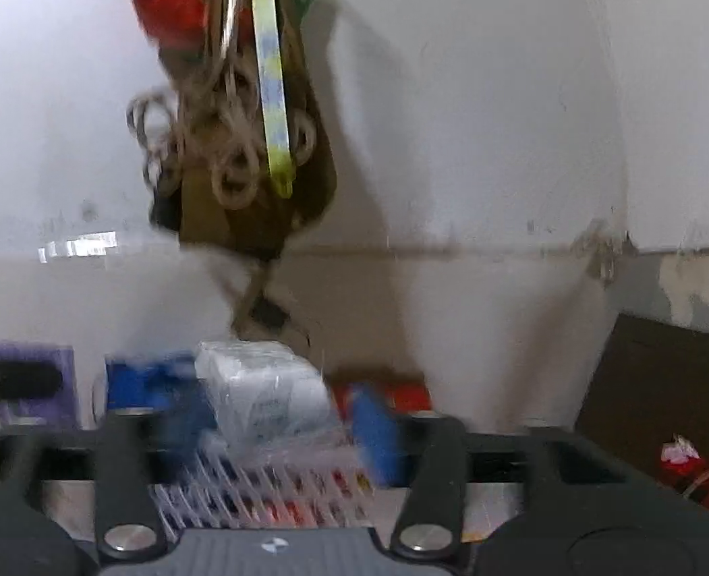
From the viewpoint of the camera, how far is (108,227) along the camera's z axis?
2.829ft

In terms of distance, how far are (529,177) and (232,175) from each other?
0.68 meters

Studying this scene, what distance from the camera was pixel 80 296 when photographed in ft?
2.81

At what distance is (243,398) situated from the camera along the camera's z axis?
0.13m

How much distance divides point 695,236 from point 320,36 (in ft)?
2.91

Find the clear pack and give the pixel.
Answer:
[268, 394]

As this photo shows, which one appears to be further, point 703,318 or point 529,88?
point 529,88

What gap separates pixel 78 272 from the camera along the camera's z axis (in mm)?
852

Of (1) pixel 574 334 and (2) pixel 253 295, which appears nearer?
(2) pixel 253 295

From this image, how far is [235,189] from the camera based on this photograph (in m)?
0.67

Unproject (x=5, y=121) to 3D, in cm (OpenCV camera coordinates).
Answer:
(-69.2, -33.8, 79.0)

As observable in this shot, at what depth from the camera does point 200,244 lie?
0.72 meters

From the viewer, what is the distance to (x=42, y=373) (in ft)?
0.55

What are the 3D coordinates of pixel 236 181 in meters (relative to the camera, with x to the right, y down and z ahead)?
(-0.161, -0.148, 0.670)

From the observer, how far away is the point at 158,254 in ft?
2.91

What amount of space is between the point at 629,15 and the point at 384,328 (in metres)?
0.99

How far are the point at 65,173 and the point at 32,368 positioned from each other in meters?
0.83

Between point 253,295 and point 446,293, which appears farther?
point 446,293
